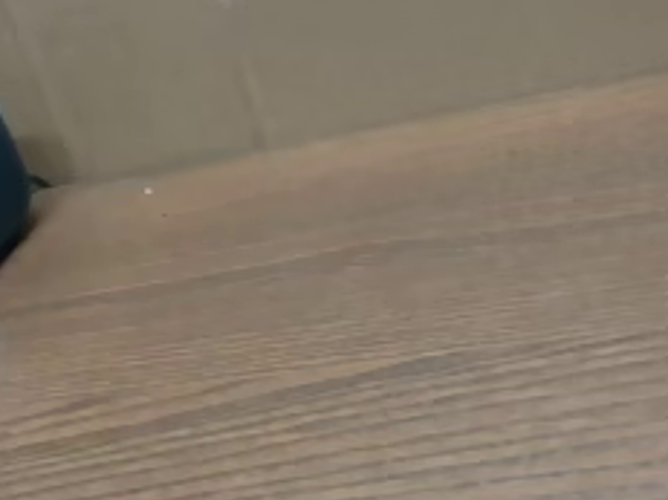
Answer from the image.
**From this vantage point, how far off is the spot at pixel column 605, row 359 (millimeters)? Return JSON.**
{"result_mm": 379}

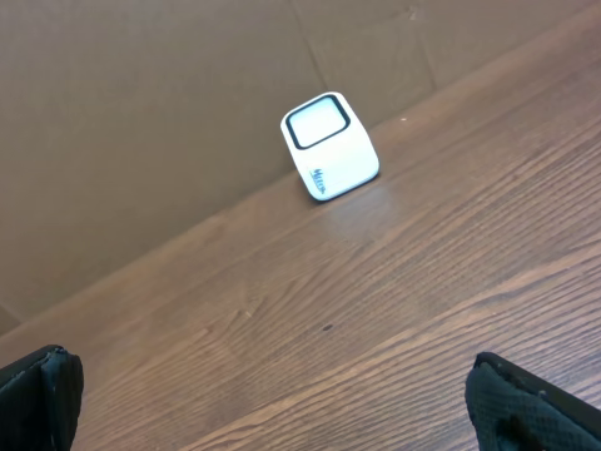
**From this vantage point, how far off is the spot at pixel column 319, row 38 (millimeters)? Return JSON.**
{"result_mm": 556}

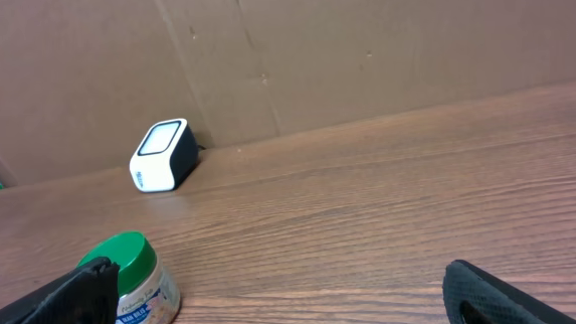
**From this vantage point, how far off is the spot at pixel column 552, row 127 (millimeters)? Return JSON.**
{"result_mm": 424}

